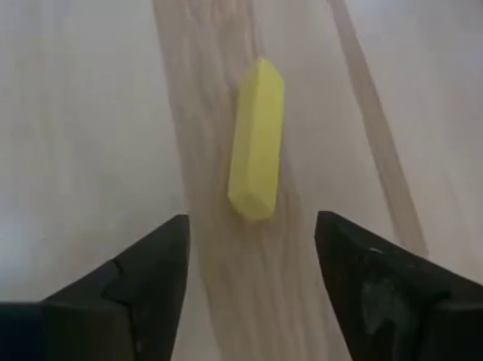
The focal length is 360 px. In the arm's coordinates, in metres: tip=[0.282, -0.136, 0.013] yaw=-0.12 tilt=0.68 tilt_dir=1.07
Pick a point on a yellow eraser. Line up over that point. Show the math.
Yellow eraser: pixel (252, 188)
Going straight down, the gripper lands at: (229, 235)
Offset right in the picture ≈ 0.005 m
Offset up in the picture ≈ 0.017 m
Picture right, in the arm's axes = (cos(yaw), sin(yaw)) = (cos(-0.12), sin(-0.12)) = (0.993, -0.120)
Picture up, in the arm's axes = (-sin(yaw), cos(yaw)) = (0.120, 0.993)
Move = offset right × picture right + offset up × picture up = 0.005 × (0.993, -0.120) + 0.017 × (0.120, 0.993) = (0.007, 0.016) m
Target = tip + move = (0.282, -0.136) + (0.007, 0.016) = (0.289, -0.120) m
Distance to move = √(0.007² + 0.016²) = 0.017 m
Lined up to begin with (within 0.02 m)? 0.017 < 0.02, so yes
